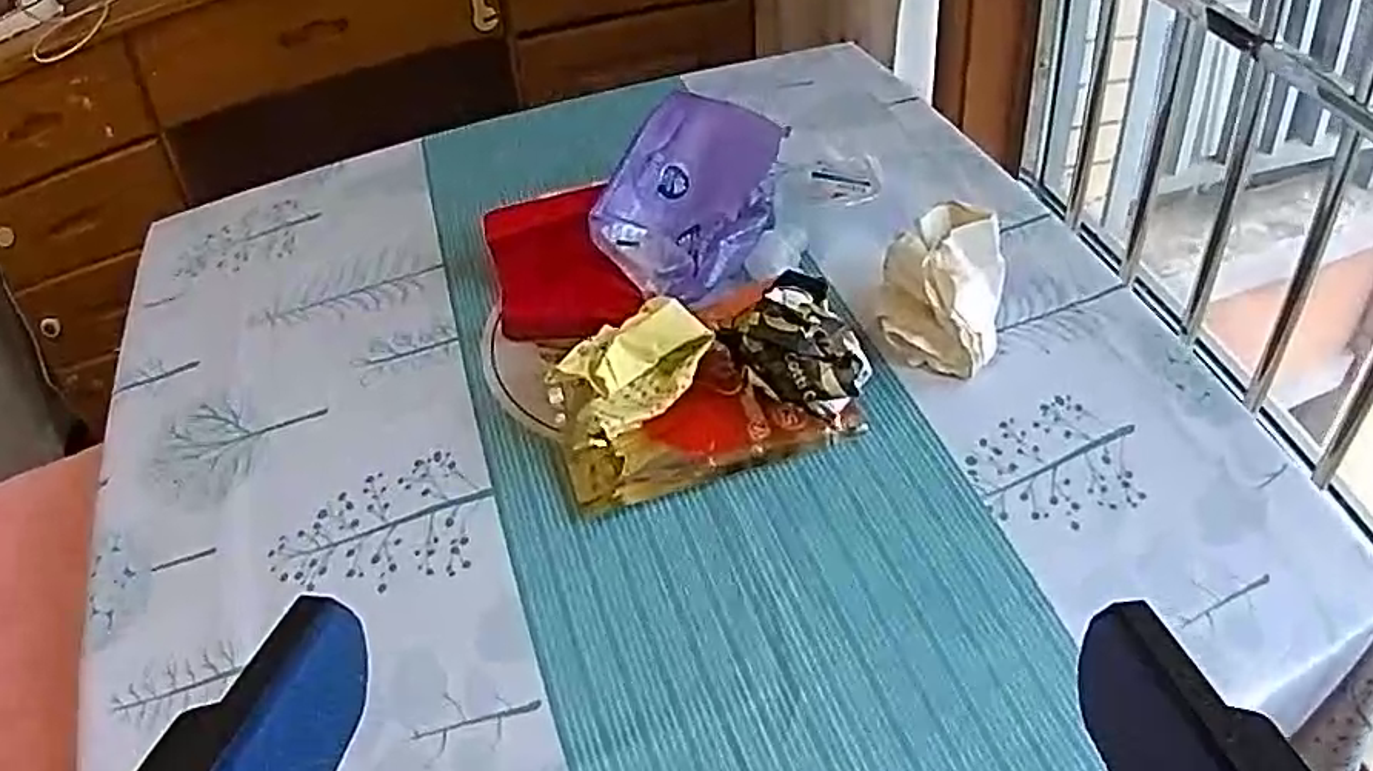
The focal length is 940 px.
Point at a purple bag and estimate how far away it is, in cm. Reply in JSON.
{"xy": [687, 205], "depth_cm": 62.8}
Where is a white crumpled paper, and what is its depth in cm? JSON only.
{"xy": [944, 291], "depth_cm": 54.8}
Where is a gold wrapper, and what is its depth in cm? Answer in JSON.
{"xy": [627, 368], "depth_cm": 51.7}
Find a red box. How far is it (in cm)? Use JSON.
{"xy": [541, 265], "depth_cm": 62.3}
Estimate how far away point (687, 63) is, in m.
1.33
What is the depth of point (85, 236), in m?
1.18
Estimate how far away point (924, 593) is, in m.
0.47
